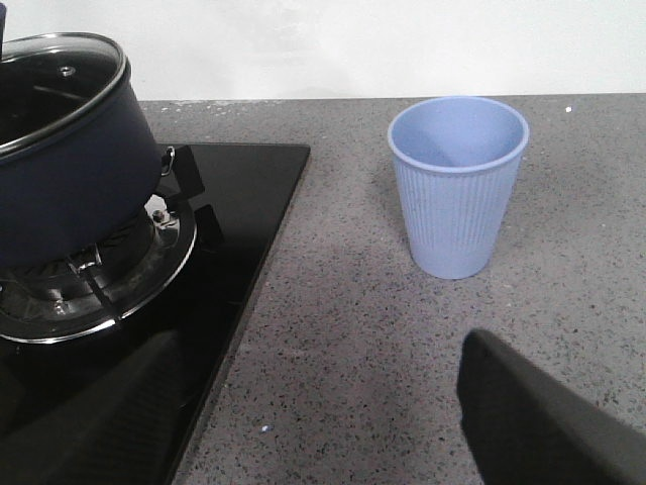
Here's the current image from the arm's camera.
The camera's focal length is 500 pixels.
the cup at 456,146 max extent (metres): 0.119
the cup at 456,146 grip opening (metres): 0.073
